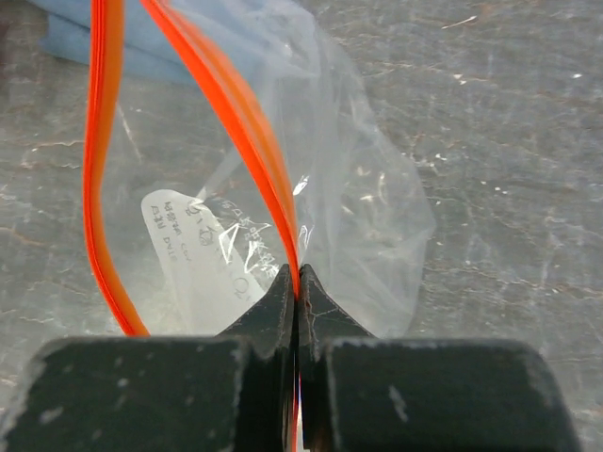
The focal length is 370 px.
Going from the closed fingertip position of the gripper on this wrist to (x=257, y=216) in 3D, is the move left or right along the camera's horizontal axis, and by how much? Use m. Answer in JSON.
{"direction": "left", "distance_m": 0.037}

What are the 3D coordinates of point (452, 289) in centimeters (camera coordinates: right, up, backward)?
(13.3, -5.5, -32.1)

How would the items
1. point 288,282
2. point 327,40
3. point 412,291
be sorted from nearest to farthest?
point 288,282 < point 412,291 < point 327,40

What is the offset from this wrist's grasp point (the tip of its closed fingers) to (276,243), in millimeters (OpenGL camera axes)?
(-20, 2, -177)

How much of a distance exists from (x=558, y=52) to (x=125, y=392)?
437 mm

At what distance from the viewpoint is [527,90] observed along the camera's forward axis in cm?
33.6

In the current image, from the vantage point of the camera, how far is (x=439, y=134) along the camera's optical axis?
1.095 feet

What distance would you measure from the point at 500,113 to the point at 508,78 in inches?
1.36

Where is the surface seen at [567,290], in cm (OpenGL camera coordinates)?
(23.4, -5.6, -32.0)

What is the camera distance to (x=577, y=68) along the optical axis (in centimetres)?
33.7

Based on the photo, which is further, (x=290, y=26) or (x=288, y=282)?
(x=290, y=26)

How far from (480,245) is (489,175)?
2.51 inches

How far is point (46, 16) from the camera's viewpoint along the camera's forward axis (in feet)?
1.15

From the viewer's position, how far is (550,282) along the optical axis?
12.62 inches

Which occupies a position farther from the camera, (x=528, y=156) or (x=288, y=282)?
(x=528, y=156)

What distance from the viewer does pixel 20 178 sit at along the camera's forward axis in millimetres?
336

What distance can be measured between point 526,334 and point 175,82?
387 millimetres

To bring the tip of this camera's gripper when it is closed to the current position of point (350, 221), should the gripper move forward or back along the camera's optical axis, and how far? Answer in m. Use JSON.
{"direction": "forward", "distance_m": 0.178}

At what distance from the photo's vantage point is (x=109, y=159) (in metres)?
0.34

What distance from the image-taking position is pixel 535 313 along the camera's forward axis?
0.32 meters

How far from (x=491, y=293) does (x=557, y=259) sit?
0.07 metres

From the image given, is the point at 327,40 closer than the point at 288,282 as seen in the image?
No

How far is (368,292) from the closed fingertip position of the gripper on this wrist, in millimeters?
187

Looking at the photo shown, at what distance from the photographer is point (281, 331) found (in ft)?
0.27

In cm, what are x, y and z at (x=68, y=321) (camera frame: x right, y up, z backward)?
(-20.7, -8.4, -32.4)

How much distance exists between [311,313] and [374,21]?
337 millimetres

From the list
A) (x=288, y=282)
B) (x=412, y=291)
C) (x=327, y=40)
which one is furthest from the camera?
(x=327, y=40)
